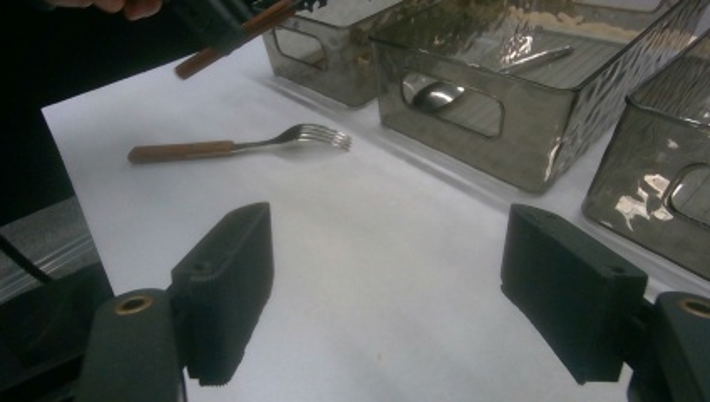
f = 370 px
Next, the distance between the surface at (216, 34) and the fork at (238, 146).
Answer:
11cm
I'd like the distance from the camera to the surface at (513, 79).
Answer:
20cm
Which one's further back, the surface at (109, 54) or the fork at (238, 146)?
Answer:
the surface at (109, 54)
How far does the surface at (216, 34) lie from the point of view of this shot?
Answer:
22cm
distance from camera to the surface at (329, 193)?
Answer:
27cm
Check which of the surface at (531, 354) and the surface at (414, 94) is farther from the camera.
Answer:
the surface at (414, 94)
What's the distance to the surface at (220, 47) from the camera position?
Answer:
22cm
